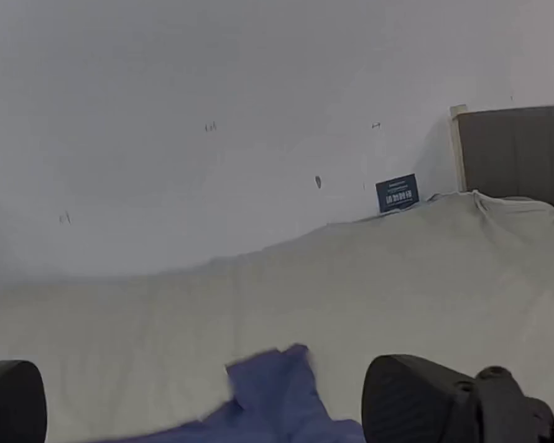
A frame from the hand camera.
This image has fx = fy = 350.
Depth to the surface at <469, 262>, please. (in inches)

29.9 inches

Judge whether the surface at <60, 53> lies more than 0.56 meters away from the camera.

Yes

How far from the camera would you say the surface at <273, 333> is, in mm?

687 millimeters

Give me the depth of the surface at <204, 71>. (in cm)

118.1 centimeters

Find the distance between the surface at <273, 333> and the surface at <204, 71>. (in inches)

37.1 inches

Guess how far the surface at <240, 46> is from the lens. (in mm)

1180 millimeters

